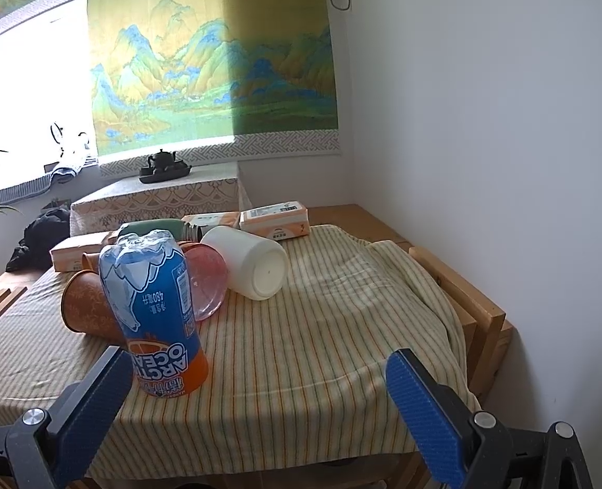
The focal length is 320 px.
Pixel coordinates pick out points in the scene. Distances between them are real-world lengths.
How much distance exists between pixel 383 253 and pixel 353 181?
5.652 ft

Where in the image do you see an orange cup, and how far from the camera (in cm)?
[90, 302], 26.6 cm

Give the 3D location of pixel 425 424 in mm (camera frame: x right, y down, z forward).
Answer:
(38, 51, 78)

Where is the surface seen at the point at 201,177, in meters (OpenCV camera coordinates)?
(-0.438, -0.302, 1.364)

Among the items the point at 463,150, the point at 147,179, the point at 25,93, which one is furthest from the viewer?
the point at 25,93

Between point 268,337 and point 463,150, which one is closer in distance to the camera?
point 268,337

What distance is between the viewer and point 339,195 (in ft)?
7.216

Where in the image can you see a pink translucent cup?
[207, 280]

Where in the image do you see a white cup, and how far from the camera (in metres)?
[252, 261], 0.352 metres

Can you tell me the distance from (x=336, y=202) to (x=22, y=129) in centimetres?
250.0

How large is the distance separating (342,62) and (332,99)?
0.273 m

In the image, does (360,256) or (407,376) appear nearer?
(407,376)

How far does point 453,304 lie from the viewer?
388 millimetres

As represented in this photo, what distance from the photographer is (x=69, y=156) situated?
5.915 ft

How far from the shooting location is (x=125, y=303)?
7.55 inches

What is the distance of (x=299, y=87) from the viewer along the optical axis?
6.232 ft

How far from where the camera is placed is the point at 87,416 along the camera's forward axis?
6.3 cm

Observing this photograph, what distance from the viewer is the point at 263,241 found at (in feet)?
1.195

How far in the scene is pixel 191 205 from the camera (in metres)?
1.239

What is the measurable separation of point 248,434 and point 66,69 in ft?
8.230
